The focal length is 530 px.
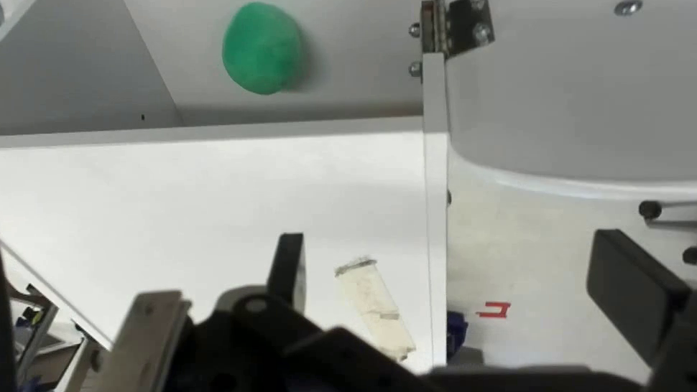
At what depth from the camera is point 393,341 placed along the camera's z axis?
353 millimetres

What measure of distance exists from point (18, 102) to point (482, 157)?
0.972ft

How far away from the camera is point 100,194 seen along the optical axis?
26.0 centimetres

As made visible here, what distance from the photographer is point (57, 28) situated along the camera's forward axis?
0.367 metres

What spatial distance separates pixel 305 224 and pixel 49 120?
0.214 metres

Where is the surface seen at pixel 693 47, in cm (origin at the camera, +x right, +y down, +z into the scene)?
(12.9, -5.6, 19.6)

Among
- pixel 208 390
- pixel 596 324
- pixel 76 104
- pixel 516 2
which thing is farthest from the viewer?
pixel 596 324

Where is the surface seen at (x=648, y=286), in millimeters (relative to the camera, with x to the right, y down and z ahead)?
(74, 23, 129)

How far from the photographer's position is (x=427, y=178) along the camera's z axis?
0.226 m

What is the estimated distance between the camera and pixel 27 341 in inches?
61.69

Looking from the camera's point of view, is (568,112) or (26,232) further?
(26,232)

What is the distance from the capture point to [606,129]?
18.3 centimetres

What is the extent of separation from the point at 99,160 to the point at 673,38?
0.246m

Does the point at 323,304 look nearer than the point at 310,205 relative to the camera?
No

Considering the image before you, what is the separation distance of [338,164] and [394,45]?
0.247 m

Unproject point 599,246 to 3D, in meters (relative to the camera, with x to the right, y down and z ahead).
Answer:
(0.074, 0.015, 0.154)

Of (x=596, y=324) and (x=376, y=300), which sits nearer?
(x=376, y=300)

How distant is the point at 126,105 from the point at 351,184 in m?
0.283

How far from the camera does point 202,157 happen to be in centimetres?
23.1

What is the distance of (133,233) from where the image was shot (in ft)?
0.931

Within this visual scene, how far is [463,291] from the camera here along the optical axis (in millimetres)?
1825

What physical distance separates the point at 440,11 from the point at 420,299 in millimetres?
159

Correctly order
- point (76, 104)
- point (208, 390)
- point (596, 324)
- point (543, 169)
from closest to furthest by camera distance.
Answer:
point (208, 390) → point (543, 169) → point (76, 104) → point (596, 324)
